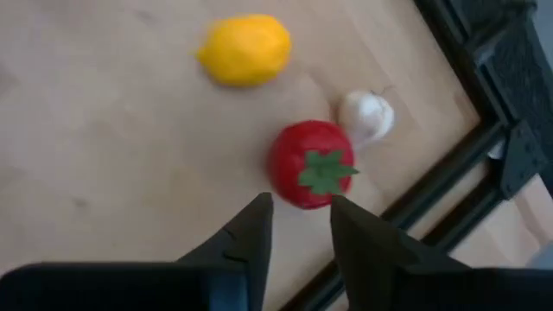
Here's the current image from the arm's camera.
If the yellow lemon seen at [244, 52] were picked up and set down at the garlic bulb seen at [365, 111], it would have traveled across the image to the right.
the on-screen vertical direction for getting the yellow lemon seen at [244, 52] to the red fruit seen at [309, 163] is down
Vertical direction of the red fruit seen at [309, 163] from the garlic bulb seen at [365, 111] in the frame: down
